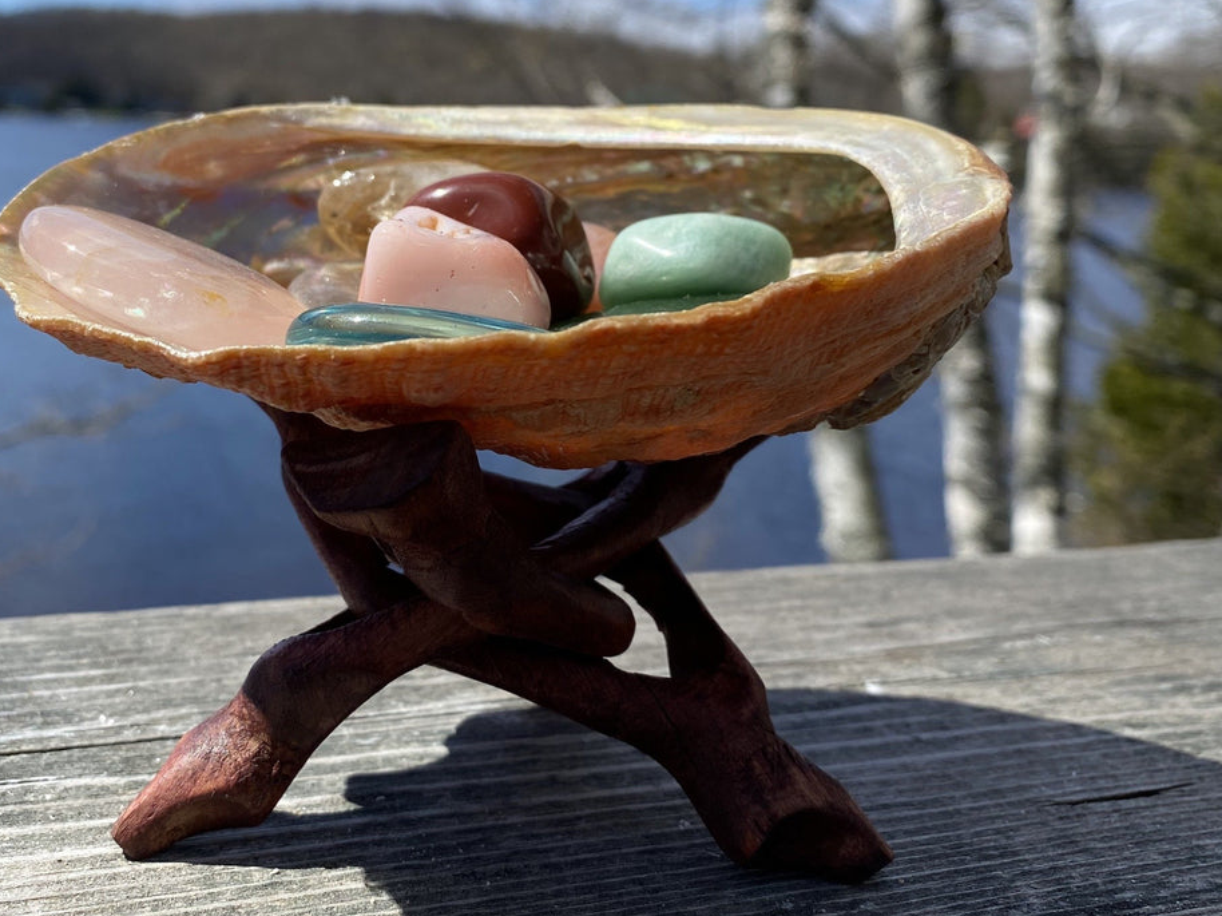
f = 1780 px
the clear quartz crystal at <377, 197> z-depth: 11.0 in
